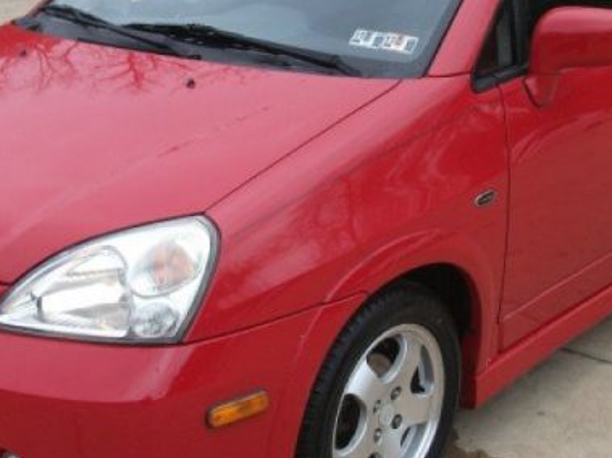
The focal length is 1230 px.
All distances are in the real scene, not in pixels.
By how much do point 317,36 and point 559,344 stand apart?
3.93ft

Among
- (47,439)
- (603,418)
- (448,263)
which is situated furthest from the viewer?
(603,418)

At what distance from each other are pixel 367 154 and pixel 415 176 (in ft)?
0.52

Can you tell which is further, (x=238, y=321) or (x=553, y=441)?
(x=553, y=441)

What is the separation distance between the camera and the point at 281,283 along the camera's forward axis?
266cm

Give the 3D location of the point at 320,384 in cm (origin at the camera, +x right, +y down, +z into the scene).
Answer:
(3, 36, 281)

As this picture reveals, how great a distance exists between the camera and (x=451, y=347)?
3.24 meters

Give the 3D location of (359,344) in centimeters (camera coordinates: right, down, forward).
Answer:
(12, 27, 287)

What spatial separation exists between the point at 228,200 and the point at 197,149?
232 millimetres

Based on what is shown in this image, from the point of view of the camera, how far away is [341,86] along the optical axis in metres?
3.11

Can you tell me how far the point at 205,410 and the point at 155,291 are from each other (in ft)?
0.89

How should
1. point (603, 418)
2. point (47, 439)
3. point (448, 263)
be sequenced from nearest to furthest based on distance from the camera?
1. point (47, 439)
2. point (448, 263)
3. point (603, 418)

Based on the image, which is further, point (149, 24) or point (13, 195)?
point (149, 24)

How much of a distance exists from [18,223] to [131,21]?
1.17m

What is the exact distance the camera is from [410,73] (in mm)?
3156

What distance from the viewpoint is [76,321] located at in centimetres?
259

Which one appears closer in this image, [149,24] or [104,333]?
[104,333]

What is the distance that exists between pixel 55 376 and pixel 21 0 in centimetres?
1018

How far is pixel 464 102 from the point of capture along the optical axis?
10.3 ft

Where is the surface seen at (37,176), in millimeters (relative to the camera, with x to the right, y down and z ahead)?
(-620, -121, 2829)

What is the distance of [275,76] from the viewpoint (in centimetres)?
320

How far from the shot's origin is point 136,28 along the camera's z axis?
3646mm

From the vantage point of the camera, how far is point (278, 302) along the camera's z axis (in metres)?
2.66
